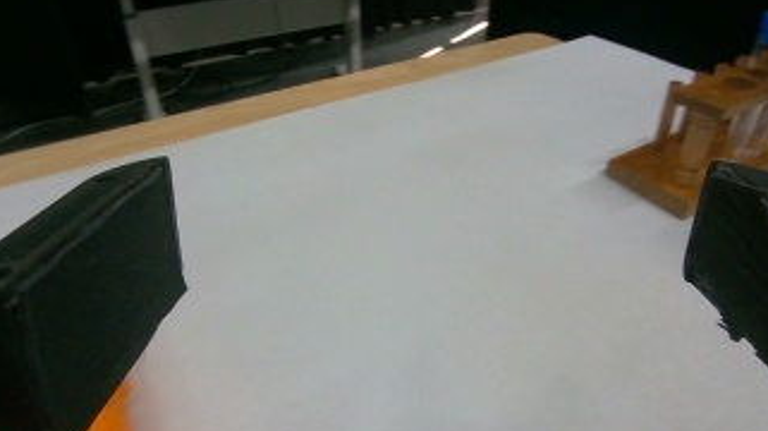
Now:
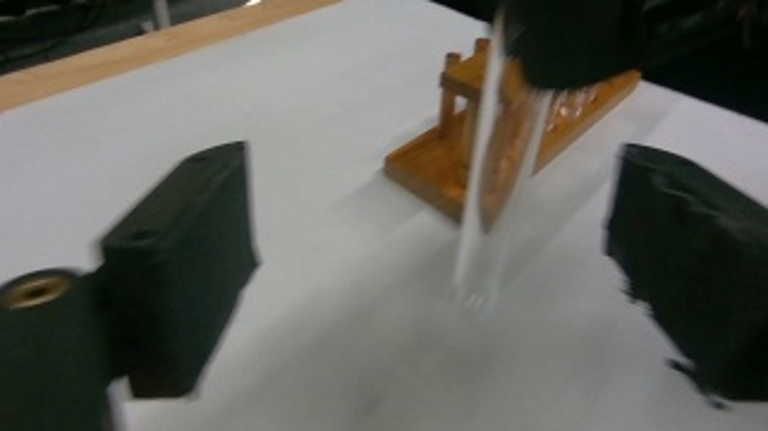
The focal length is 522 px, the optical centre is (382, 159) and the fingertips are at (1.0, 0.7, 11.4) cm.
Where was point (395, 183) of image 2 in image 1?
[615, 181]
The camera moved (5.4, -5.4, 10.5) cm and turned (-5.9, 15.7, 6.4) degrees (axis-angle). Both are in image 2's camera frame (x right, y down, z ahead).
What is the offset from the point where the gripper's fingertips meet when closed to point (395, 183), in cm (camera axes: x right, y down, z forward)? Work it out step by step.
In image 1: (615, 181)
Lens distortion: small
Without the rotation = (615, 181) rotated by (5.9, -15.7, -6.4) degrees = (457, 111)
Parallax in y = 111 - 183 = -72 px
Pixels from centre = 111 - 159 = -48 px
Depth = (focal length × move down - pixels from centre × move ahead) / parallax = (522 × (-5.4) - (-48) × 10.5) / (-72) = (-2818.8 - (-504)) / (-72) = -2314.8 / (-72) = 32.2 cm
Right of the camera = (x - centre x) × depth / focal length = (395 - 382) × 32.2 / 522 = 0.8 cm
Down from the camera = (y - centre y) × depth / focal length = (183 - 159) × 32.2 / 522 = 1.5 cm
Offset = (right, down, depth) - fingertips = (0.8, 1.5, 32.2) - (1.0, 0.7, 11.4) = (-0.2, 0.8, 20.8) cm
Between the fingers? no
